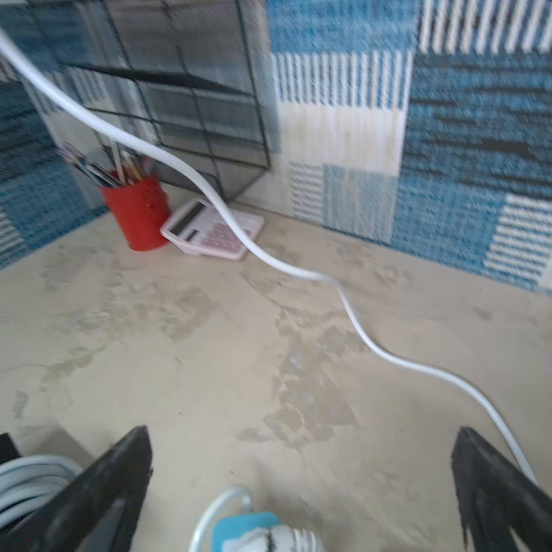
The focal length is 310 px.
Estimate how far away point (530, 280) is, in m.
0.43
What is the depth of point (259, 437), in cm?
30.6
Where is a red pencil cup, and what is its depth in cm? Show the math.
Pixel: (138, 205)
Endpoints: (131, 184), (148, 249)
Size in pixels = sqrt((148 - 131)^2 + (249 - 184)^2) = 67 px
Physical size: about 11.0 cm
Distance = focal length * physical size / size in pixels = 310 * 11.0 / 67 = 50.9 cm
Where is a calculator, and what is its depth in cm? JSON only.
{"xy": [196, 228], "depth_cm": 54.9}
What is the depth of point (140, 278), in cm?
50.6
